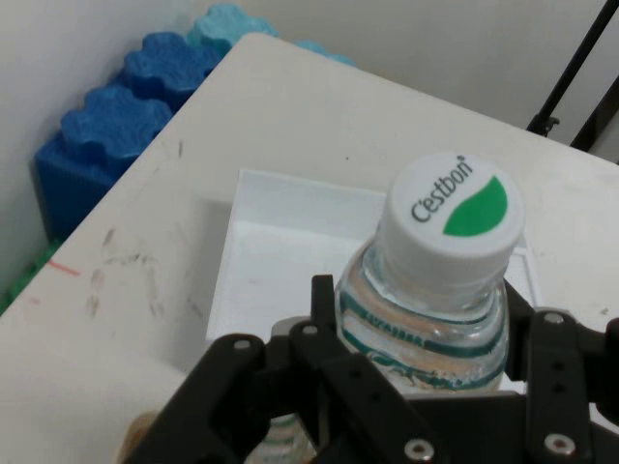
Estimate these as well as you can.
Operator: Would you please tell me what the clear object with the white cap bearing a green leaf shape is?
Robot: A Cestbon plastic bottle
Operator: Need depth of the spot at pixel 126,101 from the camera.
Robot: It's 76.8 cm away.
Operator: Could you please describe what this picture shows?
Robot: A black robotic gripper is around a clear plastic bottle with a white cap, above a white tray on a scuffed white table, with blue blocks off to the side.
Operator: Tell me the distance from the viewpoint to the spot at pixel 170,272.
Robot: It's about 57.7 cm away.
Operator: Find the distance between the point located at 281,243 and the camera.
Robot: 62.6 cm or so.
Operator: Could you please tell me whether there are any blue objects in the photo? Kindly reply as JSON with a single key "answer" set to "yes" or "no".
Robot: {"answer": "yes"}
